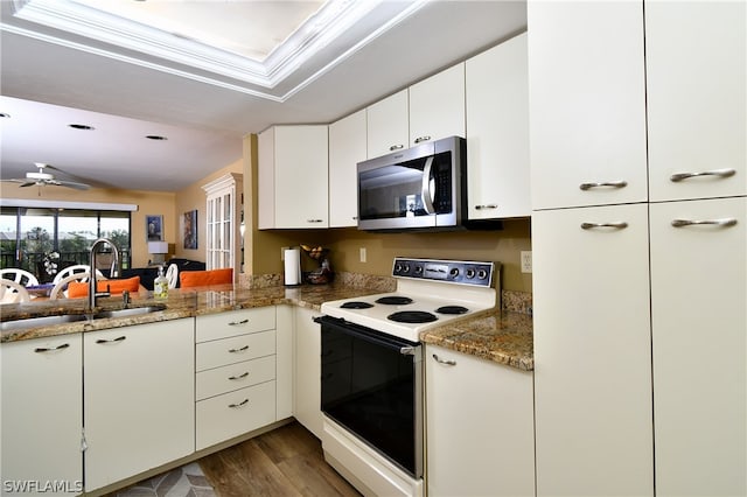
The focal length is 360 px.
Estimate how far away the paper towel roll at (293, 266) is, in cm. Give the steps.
Endpoints: (292, 248), (292, 285)
Real size ≈ 30.4 cm
Apparent size = 285 - 248 = 37 px
Depth = focal length × real size / apparent size = 360 × 30.4 / 37 = 295.8 cm
